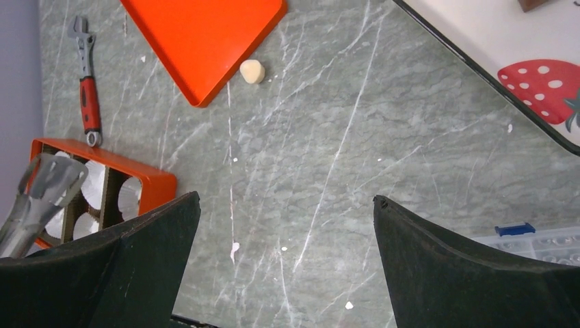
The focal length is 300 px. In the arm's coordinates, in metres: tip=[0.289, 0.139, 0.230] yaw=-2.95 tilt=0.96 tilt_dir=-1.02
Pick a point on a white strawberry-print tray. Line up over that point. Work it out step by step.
White strawberry-print tray: pixel (522, 44)
Where the gripper would land: (375, 179)
Error right in the picture ≈ 0.141 m
Error up in the picture ≈ 0.132 m
Picture right, in the arm's axes = (cos(yaw), sin(yaw)) = (cos(-2.95), sin(-2.95)) = (-0.982, -0.190)
Picture up, in the arm's axes = (-sin(yaw), cos(yaw)) = (0.190, -0.982)
Move = error right · picture right + error up · picture up = 0.141 · (-0.982, -0.190) + 0.132 · (0.190, -0.982) = (-0.113, -0.156) m
Target = tip + move = (0.289, 0.139) + (-0.113, -0.156) = (0.176, -0.017) m
Distance to move = √((-0.113)² + (-0.156)²) = 0.193 m
Lined up before the move (within 0.02 m)? 0.193 ≥ 0.02, so no
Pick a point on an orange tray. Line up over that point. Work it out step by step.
Orange tray: pixel (204, 34)
Where the gripper would land: (375, 179)
Error right in the picture ≈ -0.254 m
Error up in the picture ≈ 0.213 m
Picture right, in the arm's axes = (cos(yaw), sin(yaw)) = (cos(-2.95), sin(-2.95)) = (-0.982, -0.190)
Picture up, in the arm's axes = (-sin(yaw), cos(yaw)) = (0.190, -0.982)
Move = error right · picture right + error up · picture up = -0.254 · (-0.982, -0.190) + 0.213 · (0.190, -0.982) = (0.290, -0.161) m
Target = tip + move = (0.289, 0.139) + (0.290, -0.161) = (0.579, -0.022) m
Distance to move = √(0.290² + (-0.161)²) = 0.332 m
Lined up before the move (within 0.02 m)? 0.332 ≥ 0.02, so no
